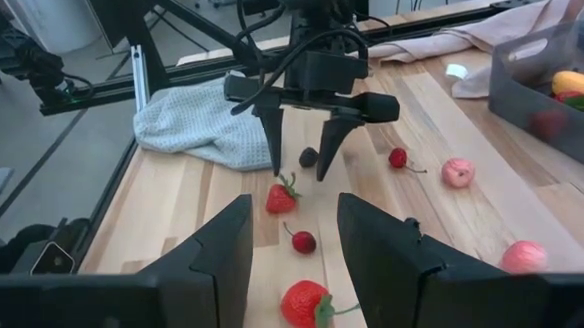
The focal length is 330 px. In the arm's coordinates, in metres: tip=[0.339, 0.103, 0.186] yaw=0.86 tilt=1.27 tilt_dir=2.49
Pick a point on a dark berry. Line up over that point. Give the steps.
Dark berry: at (309, 156)
Going straight down, the gripper lands: below the image
Error right in the image ≈ 0.013 m
Error up in the image ≈ 0.246 m
Image right, in the arm's axes = (cos(yaw), sin(yaw)) = (cos(0.86), sin(0.86)) = (0.652, 0.758)
Image up, in the arm's axes = (-sin(yaw), cos(yaw)) = (-0.758, 0.652)
Move = error right × image right + error up × image up = 0.013 × (0.652, 0.758) + 0.246 × (-0.758, 0.652) = (-0.178, 0.170) m
New position = tip + move = (0.339, 0.103) + (-0.178, 0.170) = (0.161, 0.273) m
Distance to move = √((-0.178)² + 0.170²) = 0.246 m
Lined up before moving (within 0.02 m)? 0.246 ≥ 0.02, so no
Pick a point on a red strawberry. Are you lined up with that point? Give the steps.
Red strawberry: at (282, 194)
Going straight down, the gripper lands: below the image
Error right in the image ≈ -0.023 m
Error up in the image ≈ 0.180 m
Image right, in the arm's axes = (cos(yaw), sin(yaw)) = (cos(0.86), sin(0.86)) = (0.652, 0.758)
Image up, in the arm's axes = (-sin(yaw), cos(yaw)) = (-0.758, 0.652)
Move = error right × image right + error up × image up = -0.023 × (0.652, 0.758) + 0.180 × (-0.758, 0.652) = (-0.151, 0.100) m
New position = tip + move = (0.339, 0.103) + (-0.151, 0.100) = (0.188, 0.203) m
Distance to move = √((-0.151)² + 0.100²) = 0.181 m
Lined up (within 0.02 m)? 0.181 ≥ 0.02, so no
